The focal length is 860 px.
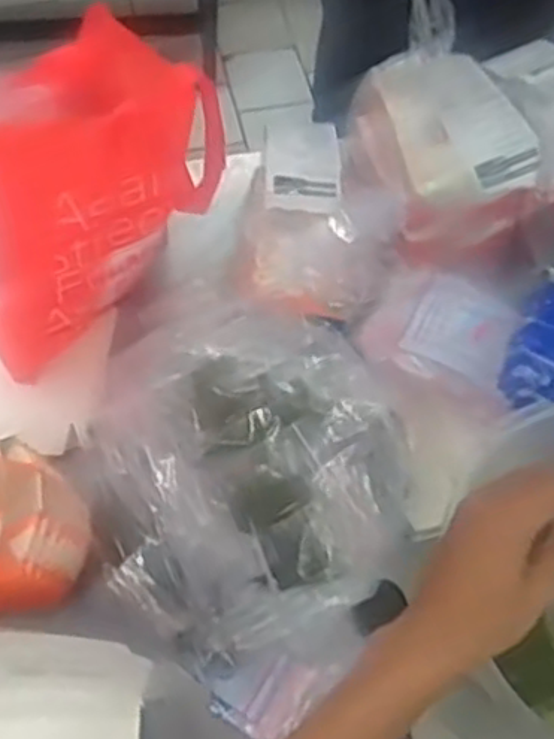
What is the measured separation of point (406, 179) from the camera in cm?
87.9

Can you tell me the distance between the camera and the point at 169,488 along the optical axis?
607 mm

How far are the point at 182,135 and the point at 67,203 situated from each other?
0.378 feet

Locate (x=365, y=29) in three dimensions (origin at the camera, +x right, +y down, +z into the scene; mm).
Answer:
(131, -523, 1297)

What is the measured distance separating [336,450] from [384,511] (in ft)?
0.22

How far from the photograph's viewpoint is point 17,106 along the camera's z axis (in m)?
0.67

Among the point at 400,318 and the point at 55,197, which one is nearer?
the point at 55,197

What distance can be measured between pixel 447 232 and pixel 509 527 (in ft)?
1.42

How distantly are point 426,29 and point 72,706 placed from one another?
2.314ft

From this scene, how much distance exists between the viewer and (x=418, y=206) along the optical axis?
880 millimetres

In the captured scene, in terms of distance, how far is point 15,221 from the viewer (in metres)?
0.70

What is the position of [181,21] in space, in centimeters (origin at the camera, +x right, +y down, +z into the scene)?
(-27.4, -98.7, 234.3)

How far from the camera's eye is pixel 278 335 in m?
0.80

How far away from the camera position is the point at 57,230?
701 millimetres

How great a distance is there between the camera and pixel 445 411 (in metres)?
0.82

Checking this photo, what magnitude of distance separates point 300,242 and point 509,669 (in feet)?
1.39

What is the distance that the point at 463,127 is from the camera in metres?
0.85

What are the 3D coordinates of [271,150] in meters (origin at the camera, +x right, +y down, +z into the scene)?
(-0.009, -0.248, 0.948)

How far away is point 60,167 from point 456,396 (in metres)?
0.42

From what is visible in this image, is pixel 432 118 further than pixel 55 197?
Yes
